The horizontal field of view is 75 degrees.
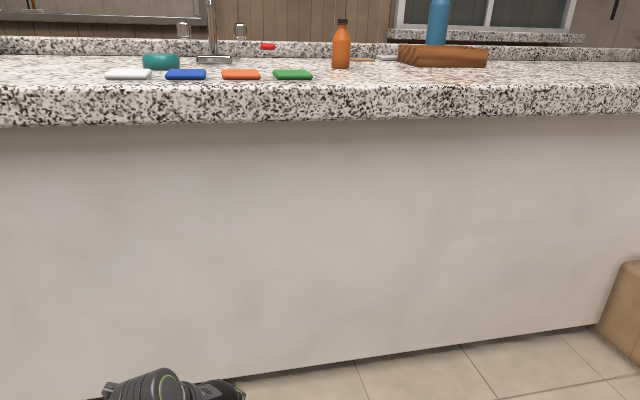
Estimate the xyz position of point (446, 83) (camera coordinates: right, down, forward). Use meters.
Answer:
(0.301, -0.277, 0.998)

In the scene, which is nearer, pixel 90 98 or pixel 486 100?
pixel 90 98

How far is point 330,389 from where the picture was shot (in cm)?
132.4

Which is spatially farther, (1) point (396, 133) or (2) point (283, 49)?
(2) point (283, 49)

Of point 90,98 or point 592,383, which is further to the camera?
point 592,383

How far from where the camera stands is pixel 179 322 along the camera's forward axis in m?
1.170

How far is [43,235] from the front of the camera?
0.988 meters

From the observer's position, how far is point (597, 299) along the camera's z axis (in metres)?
1.529

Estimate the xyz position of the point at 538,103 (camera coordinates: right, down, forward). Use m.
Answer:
(0.545, -0.241, 1.047)

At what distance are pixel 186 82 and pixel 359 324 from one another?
0.875 meters

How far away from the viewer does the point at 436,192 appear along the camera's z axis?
118.3 cm

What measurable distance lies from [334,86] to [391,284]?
2.139ft

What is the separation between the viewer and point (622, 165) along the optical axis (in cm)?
129.5

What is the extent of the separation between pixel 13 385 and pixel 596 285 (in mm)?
1861

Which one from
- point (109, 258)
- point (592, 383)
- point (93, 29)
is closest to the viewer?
point (109, 258)

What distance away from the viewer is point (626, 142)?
1.261 m

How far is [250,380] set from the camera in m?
1.346

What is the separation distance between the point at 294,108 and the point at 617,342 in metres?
1.460

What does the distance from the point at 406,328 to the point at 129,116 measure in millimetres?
1035

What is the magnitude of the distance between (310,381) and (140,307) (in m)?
0.584

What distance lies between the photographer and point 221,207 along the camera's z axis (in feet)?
3.472

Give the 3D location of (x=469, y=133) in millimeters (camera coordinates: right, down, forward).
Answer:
(402, -179, 1130)

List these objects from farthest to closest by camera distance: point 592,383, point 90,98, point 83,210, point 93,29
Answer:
point 93,29, point 592,383, point 83,210, point 90,98
